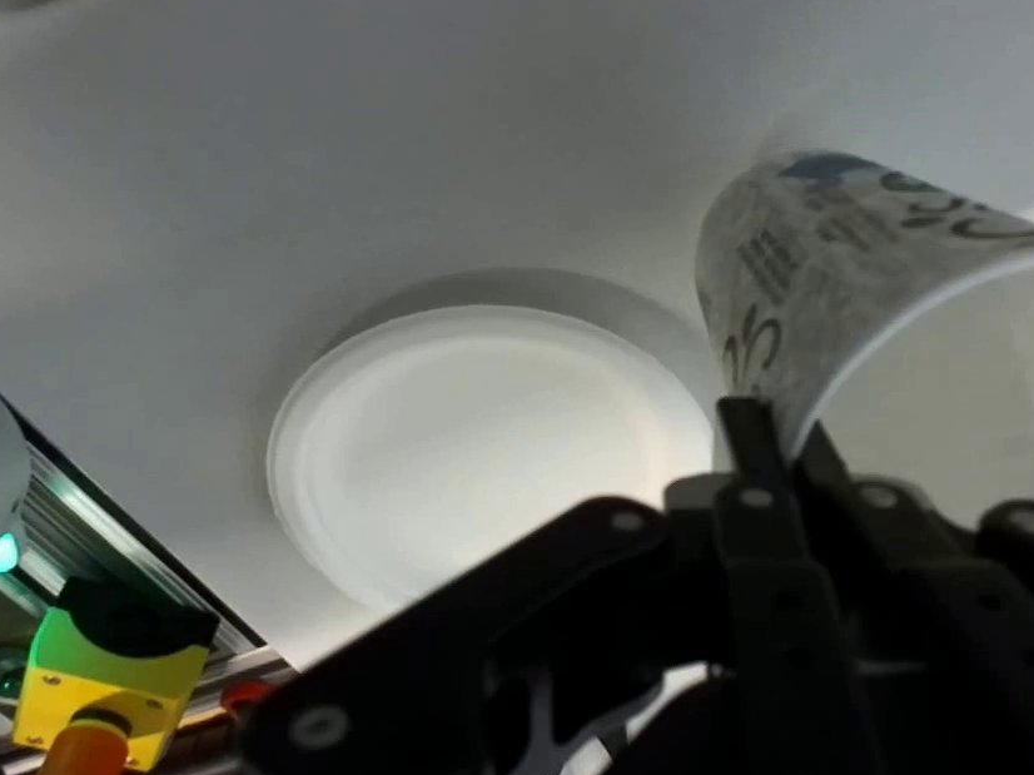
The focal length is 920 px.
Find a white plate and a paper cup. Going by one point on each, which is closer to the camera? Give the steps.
White plate: pixel (485, 413), depth ≈ 30.7 cm
Paper cup: pixel (930, 292), depth ≈ 13.9 cm
Comparison: 13.9 < 30.7
Closer: paper cup
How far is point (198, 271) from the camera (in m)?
0.272
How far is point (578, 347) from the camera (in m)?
0.287
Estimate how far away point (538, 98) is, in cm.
24.7
